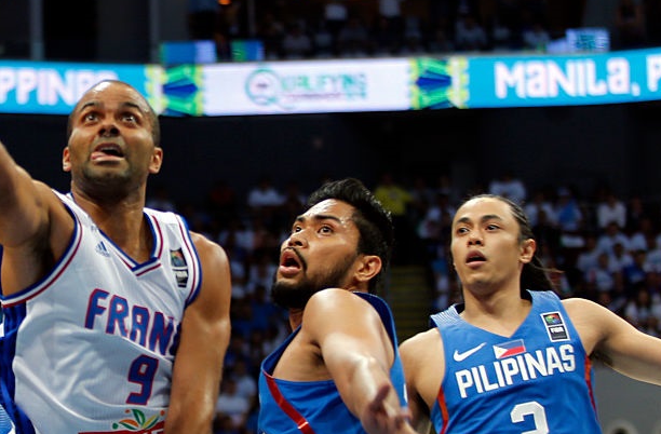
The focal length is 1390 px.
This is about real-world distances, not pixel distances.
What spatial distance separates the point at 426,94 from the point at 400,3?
3.01 m

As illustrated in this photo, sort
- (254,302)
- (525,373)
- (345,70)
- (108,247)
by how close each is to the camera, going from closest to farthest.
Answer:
(108,247) → (525,373) → (254,302) → (345,70)

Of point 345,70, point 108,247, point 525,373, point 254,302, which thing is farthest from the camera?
point 345,70

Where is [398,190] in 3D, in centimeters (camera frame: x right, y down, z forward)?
(107, -42, 2204)

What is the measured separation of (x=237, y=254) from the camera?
20.5 metres

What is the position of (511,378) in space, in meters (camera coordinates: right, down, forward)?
(0.69, 0.62, 5.33)

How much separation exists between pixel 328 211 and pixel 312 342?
655 millimetres

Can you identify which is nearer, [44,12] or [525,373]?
[525,373]

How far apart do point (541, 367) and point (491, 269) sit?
1.47 feet

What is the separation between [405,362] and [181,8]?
21120 millimetres

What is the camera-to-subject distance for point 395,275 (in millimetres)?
21653

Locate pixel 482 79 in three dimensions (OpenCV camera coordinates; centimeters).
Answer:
(254, -231, 2341)

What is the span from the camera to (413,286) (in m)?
21.3

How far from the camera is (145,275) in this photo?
4.14 m

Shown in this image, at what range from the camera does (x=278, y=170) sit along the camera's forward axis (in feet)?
85.8

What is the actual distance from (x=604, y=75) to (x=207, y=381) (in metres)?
20.1

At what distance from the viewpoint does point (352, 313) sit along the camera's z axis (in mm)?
4128

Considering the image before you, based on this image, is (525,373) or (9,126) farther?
(9,126)

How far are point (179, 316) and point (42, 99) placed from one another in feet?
61.7

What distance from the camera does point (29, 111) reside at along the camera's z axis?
22.2 meters

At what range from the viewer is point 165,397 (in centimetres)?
419

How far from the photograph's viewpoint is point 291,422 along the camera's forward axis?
438 centimetres
